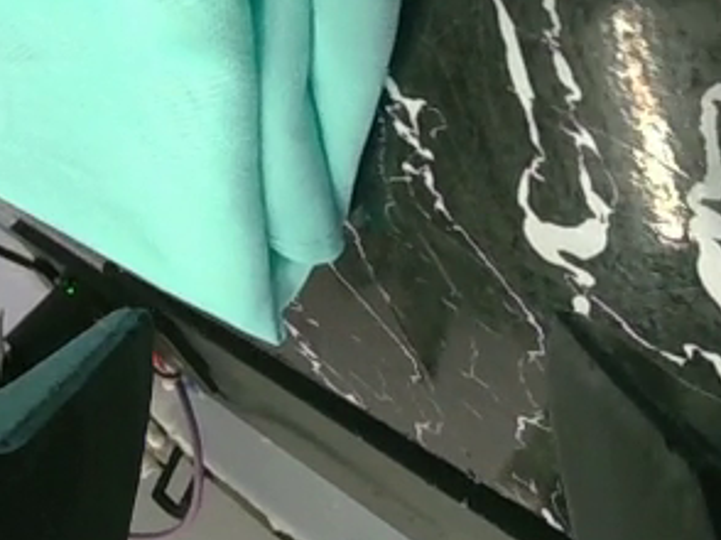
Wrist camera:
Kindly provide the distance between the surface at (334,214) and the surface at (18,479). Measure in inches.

5.3

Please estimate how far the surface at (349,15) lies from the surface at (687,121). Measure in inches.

2.2

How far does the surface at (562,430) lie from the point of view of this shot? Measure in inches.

5.5

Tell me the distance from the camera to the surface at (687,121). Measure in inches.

5.4

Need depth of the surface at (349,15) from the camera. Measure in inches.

6.1

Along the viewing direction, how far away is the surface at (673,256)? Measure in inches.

6.6

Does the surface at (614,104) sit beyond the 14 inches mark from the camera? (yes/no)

No

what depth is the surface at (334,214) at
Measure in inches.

8.7

